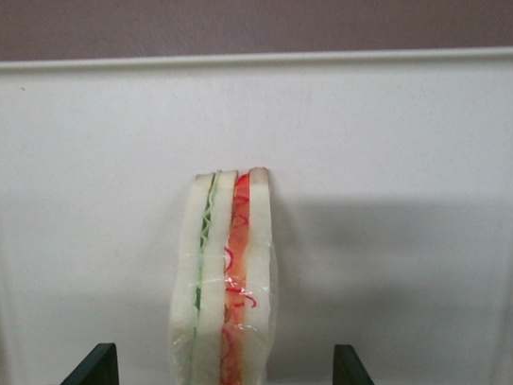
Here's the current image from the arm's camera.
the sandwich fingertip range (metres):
0.02
